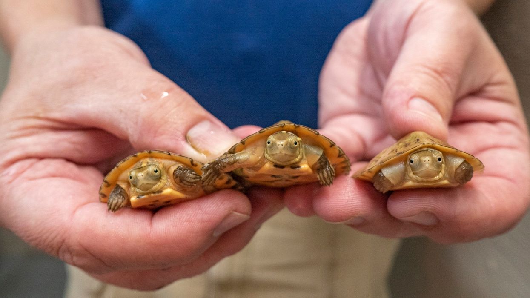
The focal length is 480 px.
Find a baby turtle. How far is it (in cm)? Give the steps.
Location: (281, 158)
Endpoints: (202, 167), (343, 153)
Apparent size = sqrt((343 - 202)^2 + (167 - 153)^2) = 142 px
Actual size: about 3.2 cm
Depth = focal length * actual size / apparent size = 480 * 3.2 / 142 = 10.8 cm
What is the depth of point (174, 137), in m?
0.12
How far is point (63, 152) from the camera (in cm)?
13.2
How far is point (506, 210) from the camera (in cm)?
12.0
